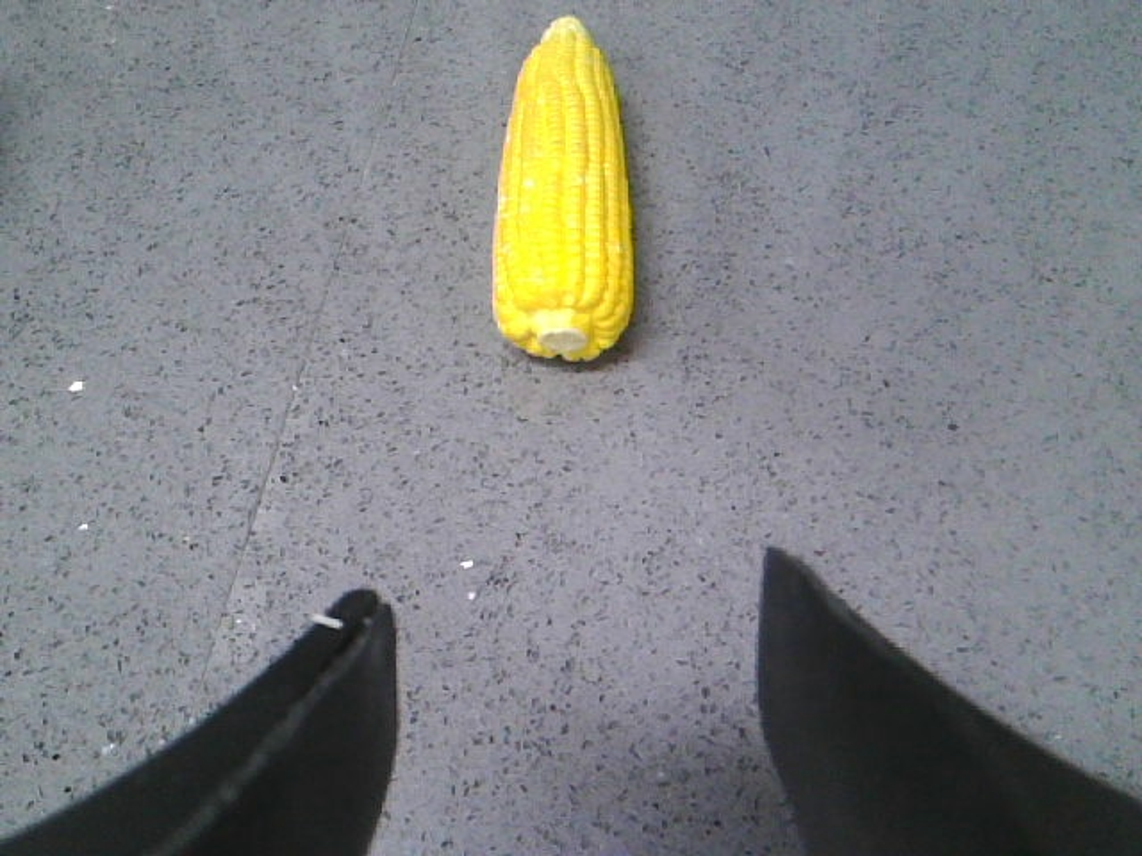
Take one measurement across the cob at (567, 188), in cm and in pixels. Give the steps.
Physical size ≈ 4.8 cm
Edge pixels: (498, 188), (627, 188)
Apparent size = 627 − 498 = 129 px
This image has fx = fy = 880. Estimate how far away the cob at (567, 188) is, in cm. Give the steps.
Depth = focal length × physical size / apparent size = 880 × 4.8 / 129 = 32.7 cm
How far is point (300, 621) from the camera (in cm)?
27.5
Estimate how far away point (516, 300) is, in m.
0.303
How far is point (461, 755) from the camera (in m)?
0.254
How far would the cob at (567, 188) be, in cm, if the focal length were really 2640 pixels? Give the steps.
Depth = focal length × physical size / apparent size = 2640 × 4.8 / 129 = 98.2 cm
